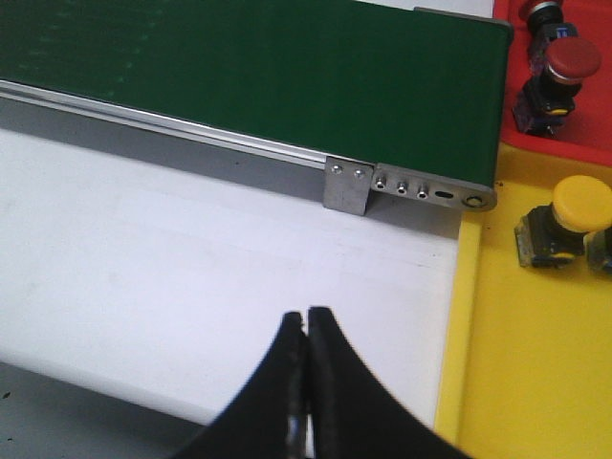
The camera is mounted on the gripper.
Left or right of the gripper: the yellow-capped btn at (551, 233)?

right

Is the red-capped push button at (572, 56) less than 800 mm from where the fingers end? (yes/no)

yes

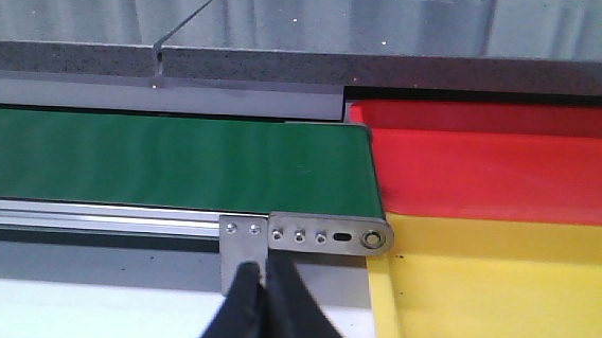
Left or right of the gripper: the yellow tray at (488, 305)?

right

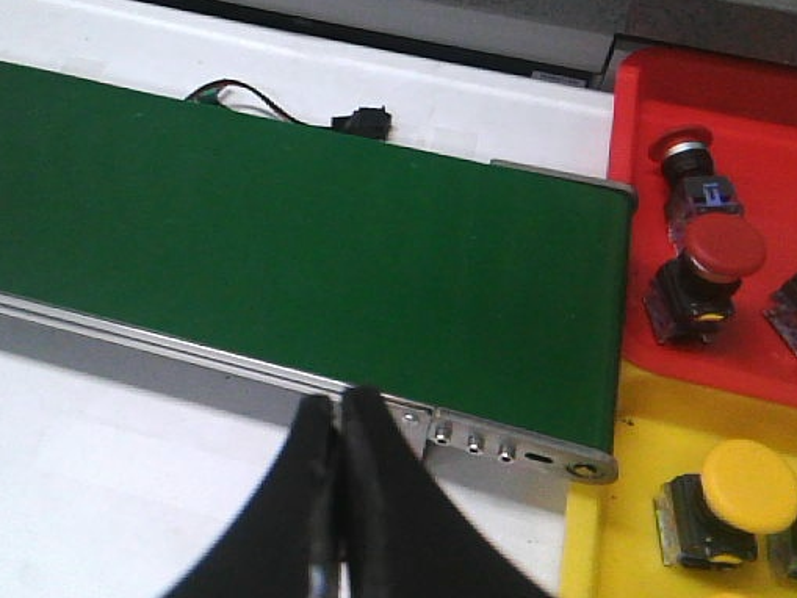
Left or right of the gripper: the red-capped push button at (725, 248)?

right

